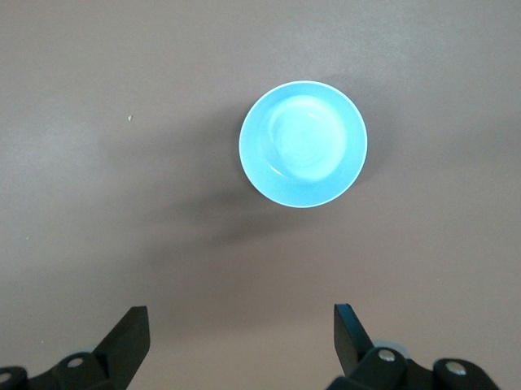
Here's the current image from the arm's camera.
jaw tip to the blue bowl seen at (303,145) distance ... 21.8 cm.
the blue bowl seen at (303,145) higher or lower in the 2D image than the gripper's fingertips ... Higher.
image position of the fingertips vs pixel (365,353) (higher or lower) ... Higher.
